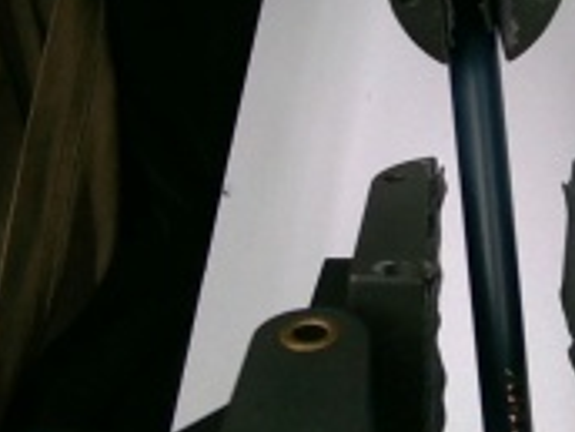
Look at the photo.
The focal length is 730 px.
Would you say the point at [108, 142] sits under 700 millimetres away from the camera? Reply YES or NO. YES.
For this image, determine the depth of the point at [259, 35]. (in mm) Approximately 269 millimetres.
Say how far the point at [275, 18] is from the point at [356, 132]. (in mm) Approximately 56 millimetres.
